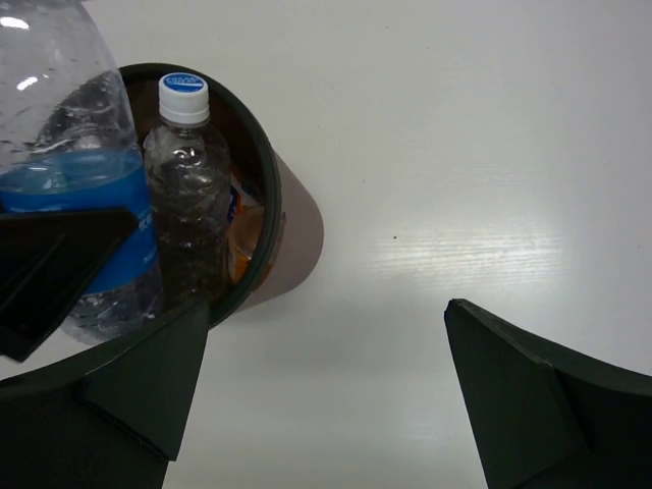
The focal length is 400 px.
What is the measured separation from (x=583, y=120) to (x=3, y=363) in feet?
2.708

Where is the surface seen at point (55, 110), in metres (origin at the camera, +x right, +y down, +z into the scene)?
(-0.135, -0.067, 0.192)

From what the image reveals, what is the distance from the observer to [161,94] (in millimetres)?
250

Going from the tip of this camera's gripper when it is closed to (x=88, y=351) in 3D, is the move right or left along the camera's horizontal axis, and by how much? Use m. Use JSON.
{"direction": "left", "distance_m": 0.056}

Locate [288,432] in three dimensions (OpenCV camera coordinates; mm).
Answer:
(-55, 225, 491)

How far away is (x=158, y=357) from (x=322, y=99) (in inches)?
18.20

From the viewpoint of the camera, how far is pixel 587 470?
0.069 metres

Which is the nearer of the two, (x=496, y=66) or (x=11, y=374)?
(x=496, y=66)

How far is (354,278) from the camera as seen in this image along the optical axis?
0.490 meters

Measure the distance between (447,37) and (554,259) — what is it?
29.7 cm

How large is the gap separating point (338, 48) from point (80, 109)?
390 millimetres

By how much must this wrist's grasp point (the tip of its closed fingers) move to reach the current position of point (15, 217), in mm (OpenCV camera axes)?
(-136, -35, 24)

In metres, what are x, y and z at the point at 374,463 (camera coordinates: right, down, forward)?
(0.049, 0.254, 0.473)

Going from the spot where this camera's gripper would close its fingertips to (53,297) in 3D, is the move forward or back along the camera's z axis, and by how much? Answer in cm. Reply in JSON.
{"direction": "forward", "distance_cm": 4.3}

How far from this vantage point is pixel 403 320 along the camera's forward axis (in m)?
0.478

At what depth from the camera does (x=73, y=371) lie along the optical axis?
0.082 meters

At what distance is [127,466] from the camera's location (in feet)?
0.299

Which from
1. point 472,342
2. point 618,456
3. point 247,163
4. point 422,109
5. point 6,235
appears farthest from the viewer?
point 422,109

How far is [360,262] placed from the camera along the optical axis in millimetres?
490

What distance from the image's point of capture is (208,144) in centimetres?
27.9

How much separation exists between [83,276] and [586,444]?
21.6 centimetres

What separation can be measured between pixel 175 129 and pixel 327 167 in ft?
0.850

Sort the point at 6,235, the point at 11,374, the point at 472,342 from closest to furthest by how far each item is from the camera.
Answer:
the point at 472,342 → the point at 6,235 → the point at 11,374

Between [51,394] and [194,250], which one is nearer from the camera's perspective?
[51,394]

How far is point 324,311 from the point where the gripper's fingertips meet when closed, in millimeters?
349

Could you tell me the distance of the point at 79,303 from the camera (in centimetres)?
23.6

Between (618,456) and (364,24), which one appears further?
(364,24)
